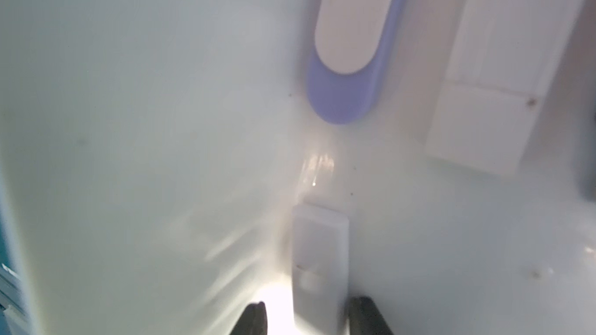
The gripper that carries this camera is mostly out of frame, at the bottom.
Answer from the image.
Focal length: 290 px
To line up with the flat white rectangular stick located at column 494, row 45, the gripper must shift right.
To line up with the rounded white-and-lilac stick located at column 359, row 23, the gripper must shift right.
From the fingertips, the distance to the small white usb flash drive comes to 2 centimeters.
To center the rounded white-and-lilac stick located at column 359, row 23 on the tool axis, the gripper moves 1 centimeter right and 8 centimeters up.
